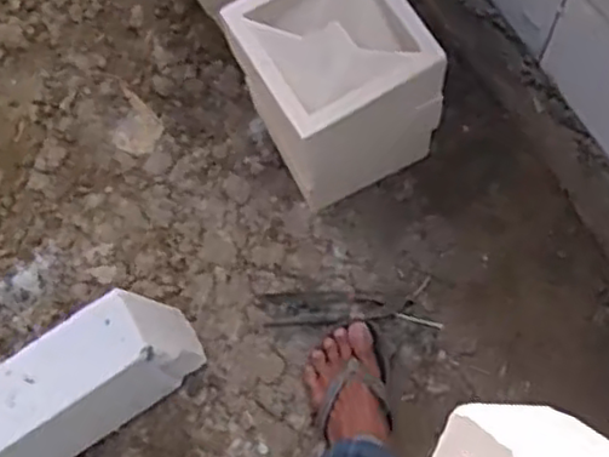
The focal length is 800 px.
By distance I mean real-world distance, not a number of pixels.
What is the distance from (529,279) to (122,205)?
61.7 centimetres

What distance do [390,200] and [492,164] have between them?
15.6 cm

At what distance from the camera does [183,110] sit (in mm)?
1244

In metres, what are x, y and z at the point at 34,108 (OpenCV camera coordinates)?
(-0.414, -0.186, 1.293)

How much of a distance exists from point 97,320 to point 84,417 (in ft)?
0.58

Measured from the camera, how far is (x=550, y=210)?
3.652 ft

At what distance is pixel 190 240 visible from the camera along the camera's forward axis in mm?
1194

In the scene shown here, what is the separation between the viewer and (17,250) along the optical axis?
127.7 cm

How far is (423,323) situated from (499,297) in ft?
0.37

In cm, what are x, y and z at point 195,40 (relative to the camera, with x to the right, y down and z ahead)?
(-16.0, -28.2, 123.1)

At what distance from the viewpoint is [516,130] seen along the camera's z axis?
1133 mm

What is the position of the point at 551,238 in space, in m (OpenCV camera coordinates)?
(0.351, 0.014, 1.105)

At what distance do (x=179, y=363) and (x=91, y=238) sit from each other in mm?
258

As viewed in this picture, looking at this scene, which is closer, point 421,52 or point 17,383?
point 421,52

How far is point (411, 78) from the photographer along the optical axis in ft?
3.02

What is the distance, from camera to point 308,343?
3.645 ft

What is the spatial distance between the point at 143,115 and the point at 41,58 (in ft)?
0.62

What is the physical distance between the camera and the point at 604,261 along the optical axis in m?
1.06

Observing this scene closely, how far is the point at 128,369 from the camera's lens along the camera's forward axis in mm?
985
